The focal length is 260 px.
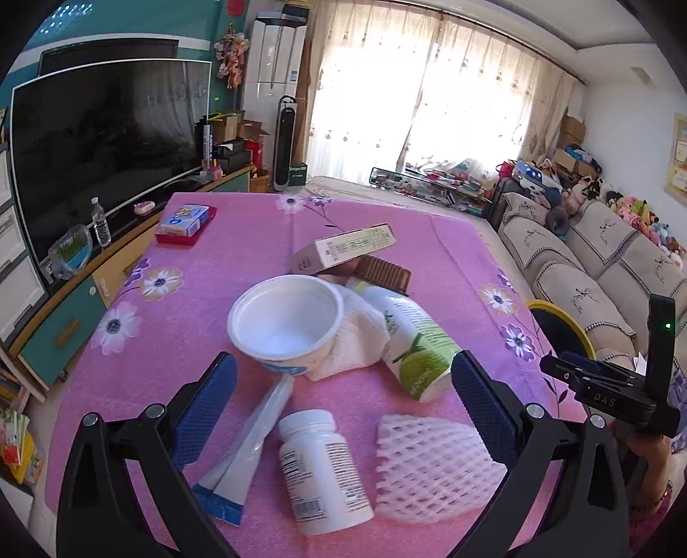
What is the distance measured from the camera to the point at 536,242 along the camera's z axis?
1.440 metres

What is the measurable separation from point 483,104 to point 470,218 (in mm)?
1284

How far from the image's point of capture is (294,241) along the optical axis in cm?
38.8

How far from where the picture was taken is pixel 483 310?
1.088 feet

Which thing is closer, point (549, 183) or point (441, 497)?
point (441, 497)

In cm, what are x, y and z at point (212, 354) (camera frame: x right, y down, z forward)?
(-11.8, 6.6, 21.6)

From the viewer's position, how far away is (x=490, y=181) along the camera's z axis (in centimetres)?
235.7

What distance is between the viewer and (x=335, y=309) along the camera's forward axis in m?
0.220

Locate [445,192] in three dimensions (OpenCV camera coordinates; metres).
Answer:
(1.013, -0.882, 2.331)

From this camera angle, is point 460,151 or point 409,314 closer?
point 409,314

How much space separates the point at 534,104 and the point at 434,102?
1165 millimetres

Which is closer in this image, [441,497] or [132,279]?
[441,497]

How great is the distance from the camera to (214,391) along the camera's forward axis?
0.277 ft

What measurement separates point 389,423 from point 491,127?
118.13 inches

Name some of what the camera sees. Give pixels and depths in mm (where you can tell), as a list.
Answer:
- long carton (344,251): 278 mm
- white foam net (434,464)
- green-labelled bottle (414,339): 200 mm
- beige sofa (601,266)
- white pill bottle (324,470): 122 mm
- brown ridged tray (382,273): 272 mm

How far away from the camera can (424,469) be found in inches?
5.69

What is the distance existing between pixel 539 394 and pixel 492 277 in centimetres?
22.9

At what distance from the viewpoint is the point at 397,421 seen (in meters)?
0.180
